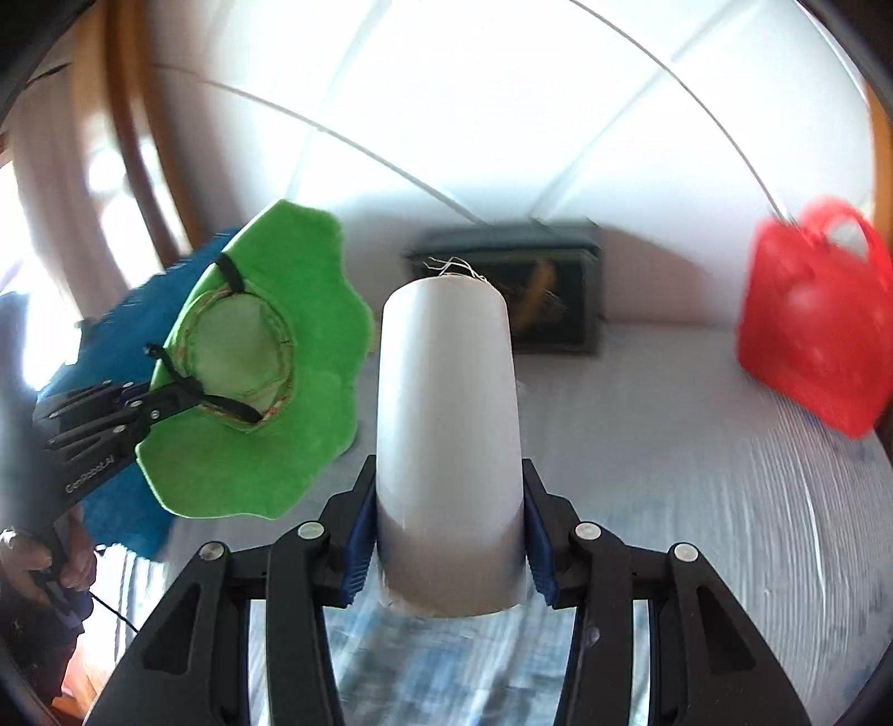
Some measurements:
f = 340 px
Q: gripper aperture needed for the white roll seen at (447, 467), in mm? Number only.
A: 43
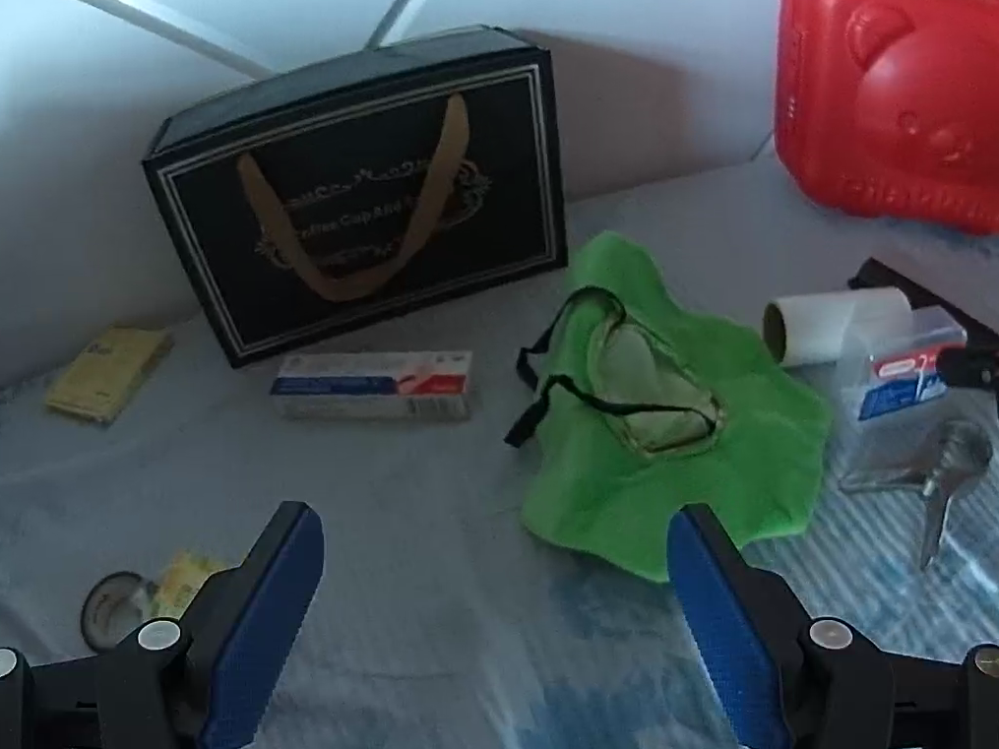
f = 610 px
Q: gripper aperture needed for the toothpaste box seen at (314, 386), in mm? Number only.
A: 44
